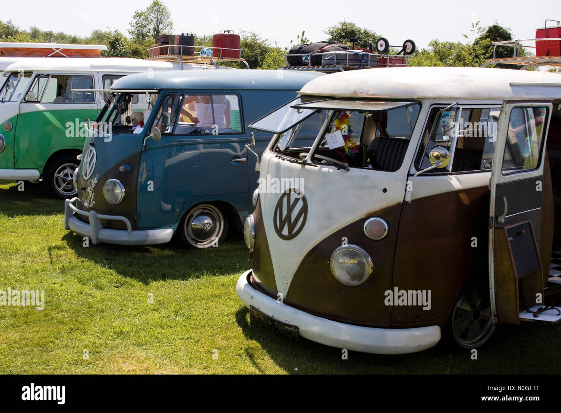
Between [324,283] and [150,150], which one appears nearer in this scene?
[324,283]

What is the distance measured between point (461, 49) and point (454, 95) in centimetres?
2964

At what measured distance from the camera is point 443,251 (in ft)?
13.9

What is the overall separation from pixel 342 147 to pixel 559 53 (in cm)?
448

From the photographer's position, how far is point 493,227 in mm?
4168

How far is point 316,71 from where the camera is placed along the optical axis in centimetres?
899

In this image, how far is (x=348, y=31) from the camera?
40.2m

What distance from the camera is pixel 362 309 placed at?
4.29 meters

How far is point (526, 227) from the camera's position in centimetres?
444

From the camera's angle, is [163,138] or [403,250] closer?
[403,250]

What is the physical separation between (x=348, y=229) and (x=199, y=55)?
30.9ft

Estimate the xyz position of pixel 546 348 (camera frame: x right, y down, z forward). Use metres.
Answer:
(2.21, 1.18, 4.80)

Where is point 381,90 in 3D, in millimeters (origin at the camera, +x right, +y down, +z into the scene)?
(756, -869, 4328)

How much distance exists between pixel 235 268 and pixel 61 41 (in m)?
72.6

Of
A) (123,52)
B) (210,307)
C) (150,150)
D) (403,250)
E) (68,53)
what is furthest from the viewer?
(123,52)

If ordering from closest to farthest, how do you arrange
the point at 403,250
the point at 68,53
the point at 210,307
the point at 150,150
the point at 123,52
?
the point at 403,250 < the point at 210,307 < the point at 150,150 < the point at 68,53 < the point at 123,52

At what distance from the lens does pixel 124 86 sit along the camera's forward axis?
734 centimetres

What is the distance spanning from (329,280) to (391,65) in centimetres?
785

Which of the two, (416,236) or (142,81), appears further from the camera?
(142,81)

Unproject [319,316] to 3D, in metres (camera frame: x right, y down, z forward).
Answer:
(0.30, 0.83, 4.42)

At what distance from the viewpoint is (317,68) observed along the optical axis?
9.88m

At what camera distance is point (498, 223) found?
166 inches
